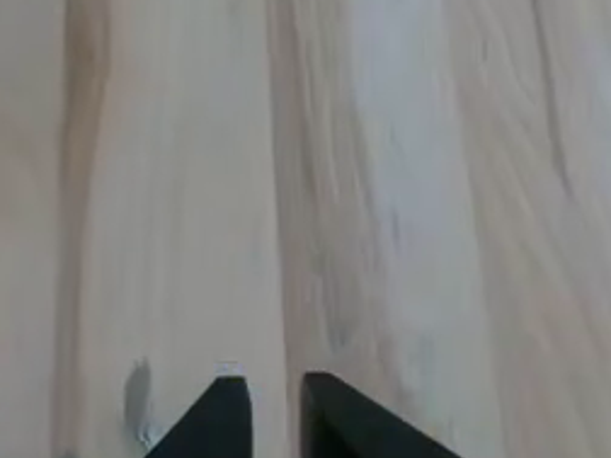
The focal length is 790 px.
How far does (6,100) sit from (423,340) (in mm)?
104

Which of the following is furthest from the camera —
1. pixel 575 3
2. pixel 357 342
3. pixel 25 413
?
pixel 575 3

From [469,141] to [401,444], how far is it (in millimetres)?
122

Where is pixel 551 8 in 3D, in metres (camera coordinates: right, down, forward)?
(0.062, -0.057, 0.216)

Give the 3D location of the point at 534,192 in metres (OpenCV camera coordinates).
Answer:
(0.053, -0.008, 0.194)

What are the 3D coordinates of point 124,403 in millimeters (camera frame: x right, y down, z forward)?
(-35, 34, 148)

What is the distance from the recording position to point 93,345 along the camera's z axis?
0.151 meters

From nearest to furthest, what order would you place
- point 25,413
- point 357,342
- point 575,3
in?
point 25,413, point 357,342, point 575,3

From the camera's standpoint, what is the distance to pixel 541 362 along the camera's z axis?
178mm

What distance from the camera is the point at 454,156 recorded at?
19.1 cm

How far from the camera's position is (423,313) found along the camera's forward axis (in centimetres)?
17.4

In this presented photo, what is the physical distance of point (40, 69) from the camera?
0.169 metres

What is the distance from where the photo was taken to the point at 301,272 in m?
0.169

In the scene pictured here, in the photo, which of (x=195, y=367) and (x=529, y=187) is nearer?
(x=195, y=367)

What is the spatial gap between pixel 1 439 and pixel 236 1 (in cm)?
11.4

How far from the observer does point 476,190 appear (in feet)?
0.621

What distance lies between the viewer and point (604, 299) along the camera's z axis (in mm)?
188

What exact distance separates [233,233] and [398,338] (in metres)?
0.041

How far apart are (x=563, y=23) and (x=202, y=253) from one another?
0.383ft

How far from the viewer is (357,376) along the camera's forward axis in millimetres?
164

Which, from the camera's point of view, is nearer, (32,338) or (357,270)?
(32,338)

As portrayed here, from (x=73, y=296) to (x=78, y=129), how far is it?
0.038m

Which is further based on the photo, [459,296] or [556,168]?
[556,168]
